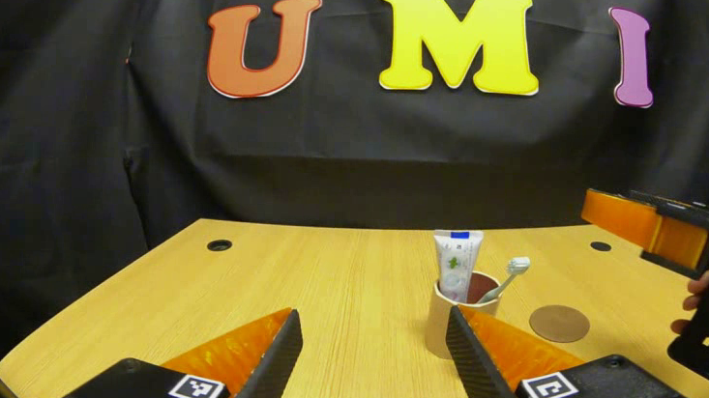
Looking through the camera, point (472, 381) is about 94 mm away.
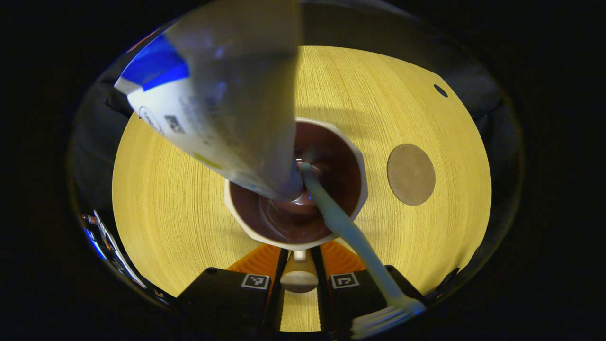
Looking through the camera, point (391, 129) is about 223 mm away.
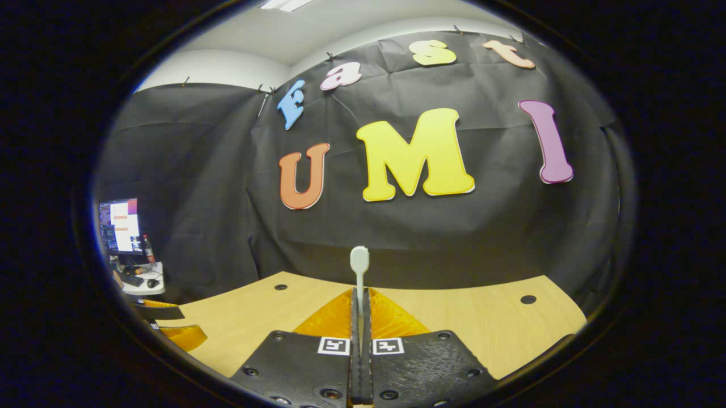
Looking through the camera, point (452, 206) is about 460 mm away.
